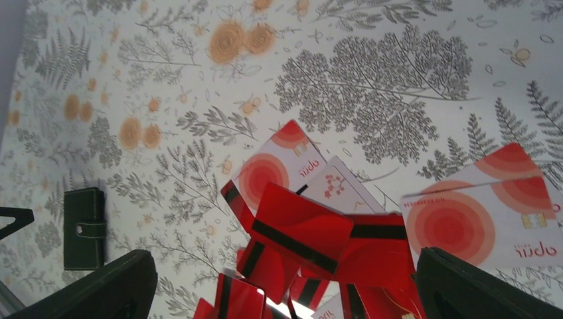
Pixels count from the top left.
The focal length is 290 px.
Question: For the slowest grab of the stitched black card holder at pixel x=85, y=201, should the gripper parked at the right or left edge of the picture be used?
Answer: Right.

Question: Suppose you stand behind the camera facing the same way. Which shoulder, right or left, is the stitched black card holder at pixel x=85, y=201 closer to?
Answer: Left.

